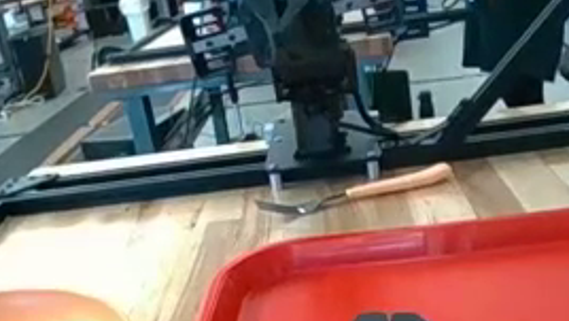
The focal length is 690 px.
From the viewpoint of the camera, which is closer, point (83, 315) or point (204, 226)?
point (83, 315)

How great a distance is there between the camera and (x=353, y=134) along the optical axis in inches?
31.41

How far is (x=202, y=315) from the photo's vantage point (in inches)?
18.60

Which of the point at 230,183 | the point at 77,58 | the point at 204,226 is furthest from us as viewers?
the point at 77,58

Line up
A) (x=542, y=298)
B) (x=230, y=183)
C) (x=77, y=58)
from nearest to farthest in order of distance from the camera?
(x=542, y=298), (x=230, y=183), (x=77, y=58)

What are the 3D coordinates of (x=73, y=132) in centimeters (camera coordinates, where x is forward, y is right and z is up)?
(471.5, -139.6, 17.2)

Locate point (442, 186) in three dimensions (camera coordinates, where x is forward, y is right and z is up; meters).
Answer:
(0.688, 0.160, -0.026)

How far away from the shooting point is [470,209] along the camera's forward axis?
62.3 cm

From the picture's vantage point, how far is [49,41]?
544.4 centimetres

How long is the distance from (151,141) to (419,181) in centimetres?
123.4

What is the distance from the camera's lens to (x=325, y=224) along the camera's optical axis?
2.115 ft

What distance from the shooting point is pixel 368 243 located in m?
0.546

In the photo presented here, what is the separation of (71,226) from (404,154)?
36.7cm

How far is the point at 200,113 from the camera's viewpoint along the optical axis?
93.56 inches

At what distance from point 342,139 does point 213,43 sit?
223 mm

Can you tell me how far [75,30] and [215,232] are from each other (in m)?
5.237

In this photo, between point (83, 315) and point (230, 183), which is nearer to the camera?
point (83, 315)

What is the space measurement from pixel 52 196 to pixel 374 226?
1.271ft

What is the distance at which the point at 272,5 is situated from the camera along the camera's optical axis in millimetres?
599

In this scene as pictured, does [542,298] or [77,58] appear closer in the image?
[542,298]

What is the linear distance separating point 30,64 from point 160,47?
3942mm

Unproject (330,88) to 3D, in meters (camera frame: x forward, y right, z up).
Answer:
(0.740, 0.050, 0.075)

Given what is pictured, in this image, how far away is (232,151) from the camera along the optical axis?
0.869m
